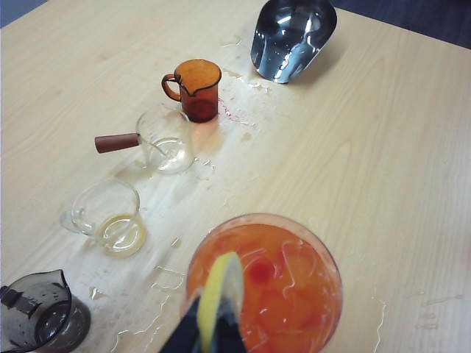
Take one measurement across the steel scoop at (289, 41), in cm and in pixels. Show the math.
Physical span ≈ 11.5 cm
Edges: (253, 41), (327, 41)
Apparent span = 327 - 253 = 74 px
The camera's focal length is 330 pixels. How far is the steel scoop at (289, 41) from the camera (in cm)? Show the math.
Depth = focal length · physical span / apparent span = 330 · 11.5 / 74 = 51.3 cm
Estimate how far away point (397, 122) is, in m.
0.474
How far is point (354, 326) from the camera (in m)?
0.318
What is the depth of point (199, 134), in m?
0.445
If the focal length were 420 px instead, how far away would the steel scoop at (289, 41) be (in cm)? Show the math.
Depth = focal length · physical span / apparent span = 420 · 11.5 / 74 = 65.3 cm
